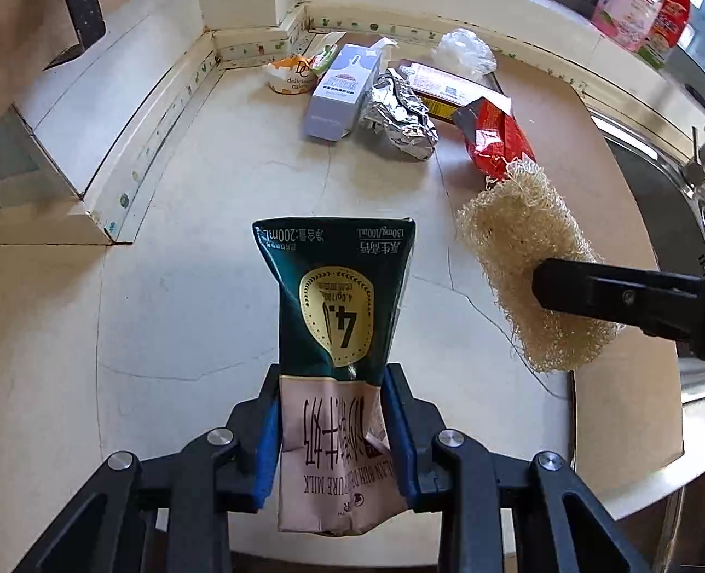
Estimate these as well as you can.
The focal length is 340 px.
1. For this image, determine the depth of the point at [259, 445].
Maybe 7.4 centimetres.
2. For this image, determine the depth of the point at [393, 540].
Maybe 14.7 centimetres.
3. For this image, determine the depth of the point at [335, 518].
Maybe 8.1 centimetres.
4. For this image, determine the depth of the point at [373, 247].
Maybe 10.2 centimetres.
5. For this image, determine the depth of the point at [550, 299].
Maybe 10.6 centimetres.
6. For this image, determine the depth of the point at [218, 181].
Maybe 23.4 centimetres.
